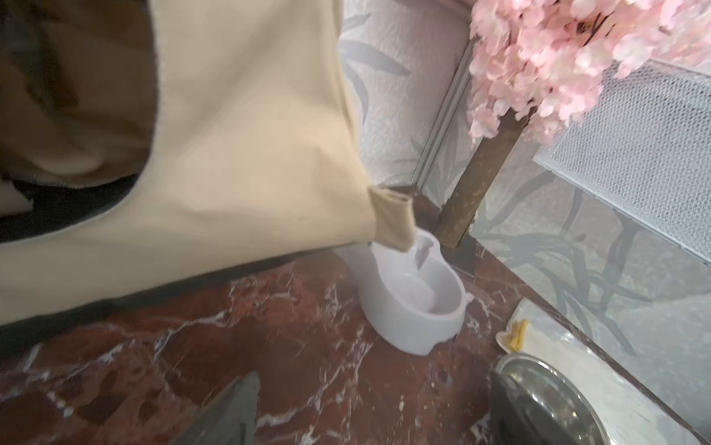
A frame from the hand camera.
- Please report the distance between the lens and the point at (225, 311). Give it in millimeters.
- 345 mm.
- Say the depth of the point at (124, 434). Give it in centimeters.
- 23.9 cm.
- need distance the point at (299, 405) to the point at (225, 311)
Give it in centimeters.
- 13.3 cm.
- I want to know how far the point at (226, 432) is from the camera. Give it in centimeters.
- 7.8 cm.
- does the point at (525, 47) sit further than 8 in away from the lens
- Yes.
